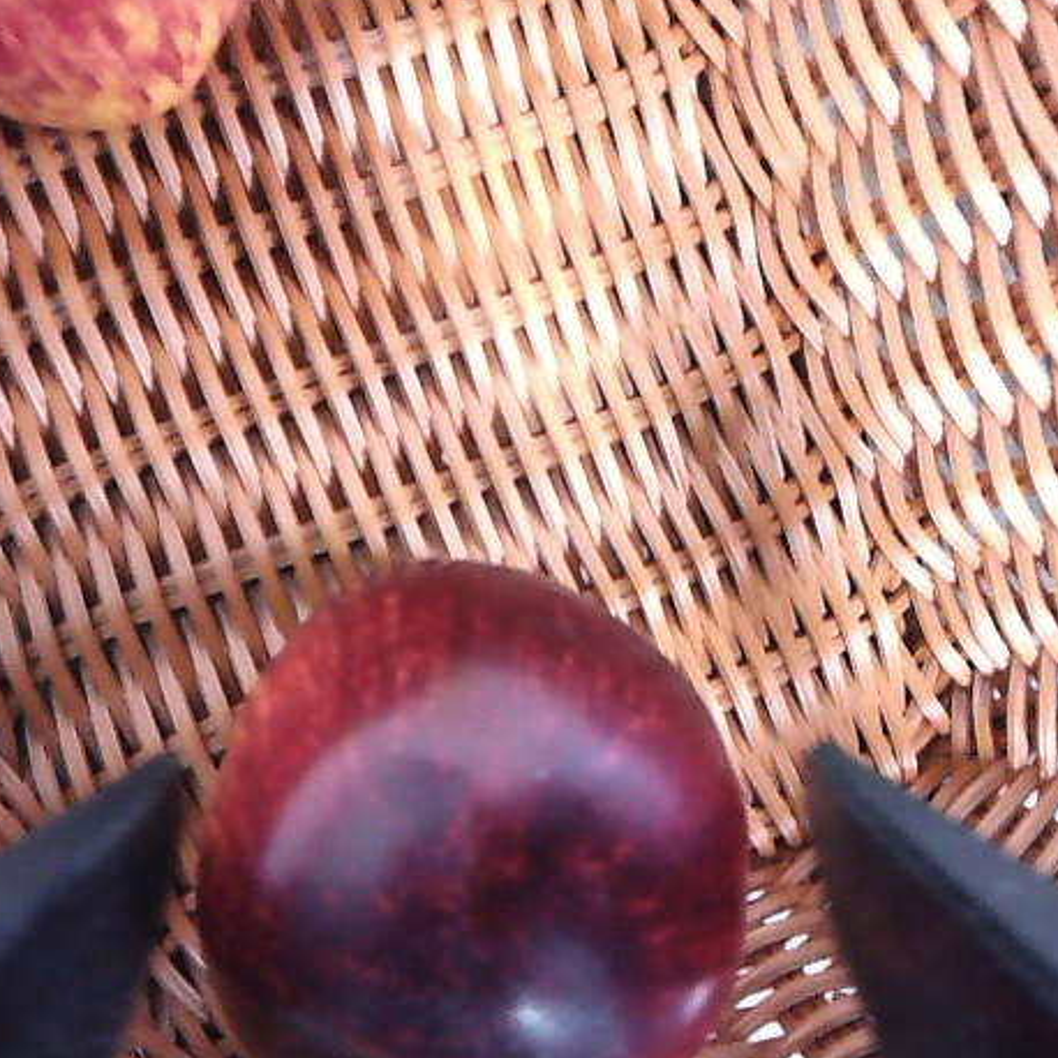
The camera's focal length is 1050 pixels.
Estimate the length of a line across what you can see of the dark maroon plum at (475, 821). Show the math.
Real size ~ 5.4 cm
Edges: (209, 821), (742, 821)
Size in pixels = 742 - 209 = 533 px
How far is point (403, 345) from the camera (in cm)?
15.8
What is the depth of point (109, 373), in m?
0.154
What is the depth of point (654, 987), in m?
0.098
